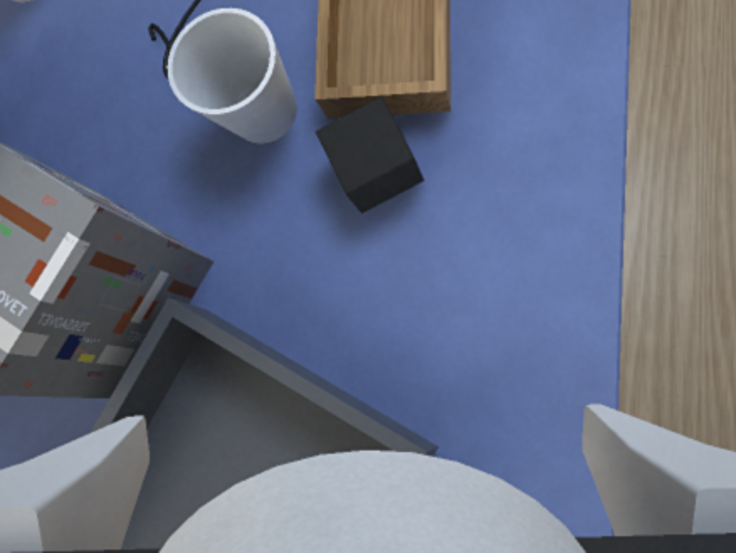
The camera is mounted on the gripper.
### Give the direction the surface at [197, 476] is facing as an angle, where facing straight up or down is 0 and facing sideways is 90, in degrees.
0

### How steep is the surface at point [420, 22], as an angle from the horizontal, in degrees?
0

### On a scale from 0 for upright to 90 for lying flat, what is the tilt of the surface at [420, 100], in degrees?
2

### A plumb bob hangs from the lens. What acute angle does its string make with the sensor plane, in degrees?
75

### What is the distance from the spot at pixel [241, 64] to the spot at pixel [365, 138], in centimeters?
11.1

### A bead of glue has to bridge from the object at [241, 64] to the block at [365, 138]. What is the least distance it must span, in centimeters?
3.1

